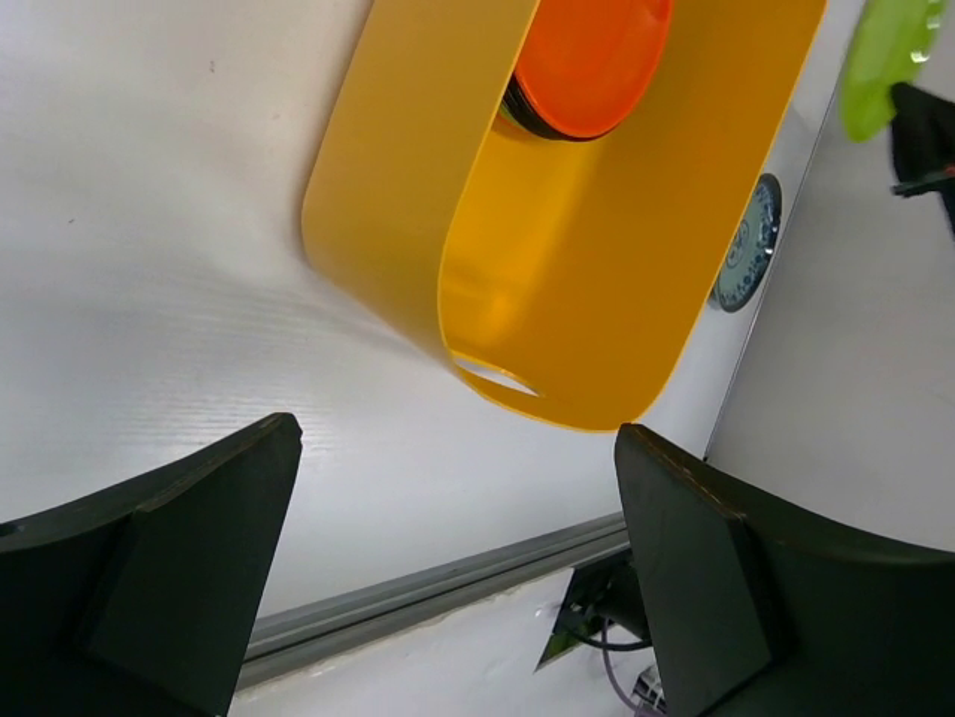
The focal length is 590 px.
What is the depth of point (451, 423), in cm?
39.5
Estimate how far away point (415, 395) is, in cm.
36.2
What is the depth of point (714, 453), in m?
0.89
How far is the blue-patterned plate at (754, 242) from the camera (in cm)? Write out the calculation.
Real size ≈ 15.0 cm
Opposite edges: (727, 311), (779, 182)
Apparent size = √((779 − 727)² + (311 − 182)²) = 139 px
Depth = focal length × real size ÷ apparent size = 590 × 15.0 ÷ 139 = 63.7 cm
